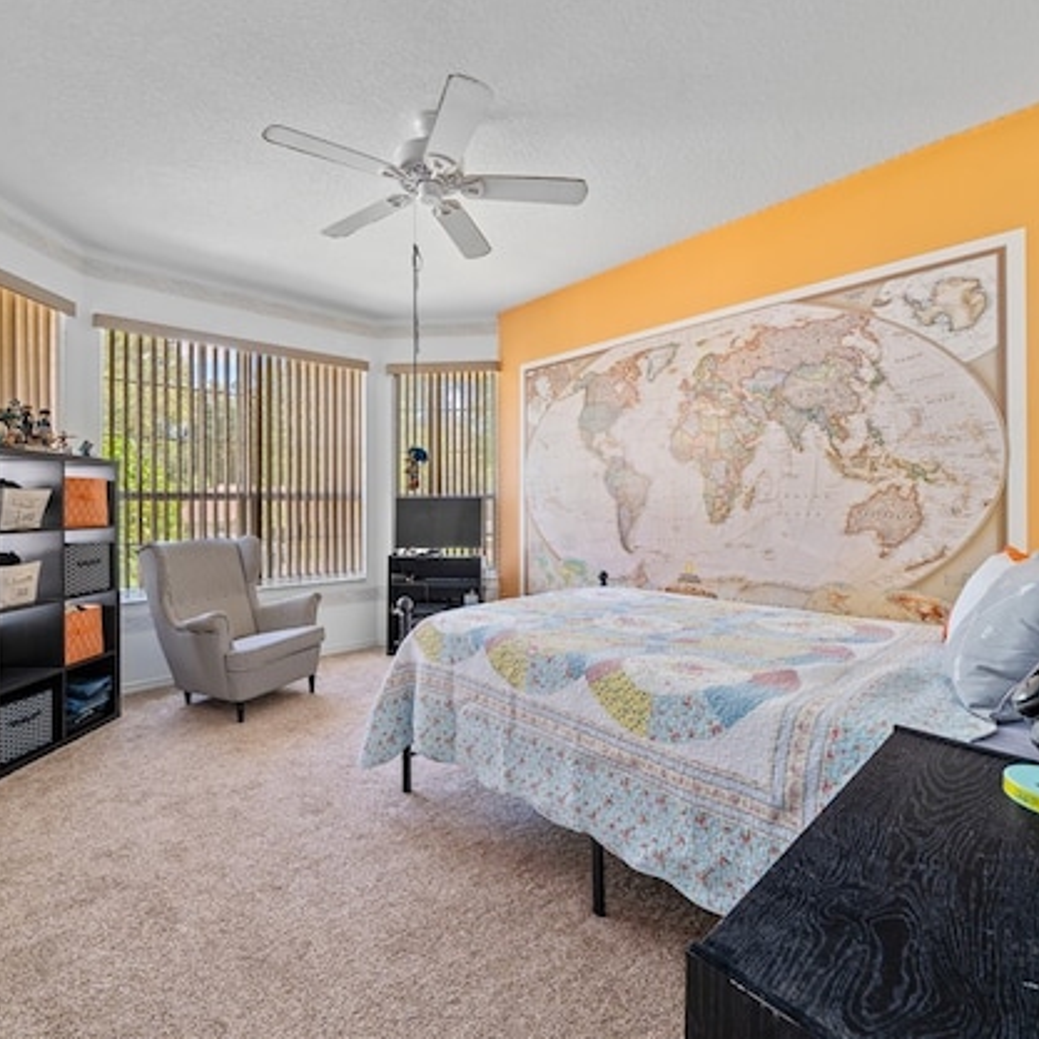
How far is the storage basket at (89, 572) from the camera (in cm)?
362.2
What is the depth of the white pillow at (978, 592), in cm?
207.9
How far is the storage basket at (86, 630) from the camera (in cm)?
355.6
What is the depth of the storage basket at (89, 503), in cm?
360.2
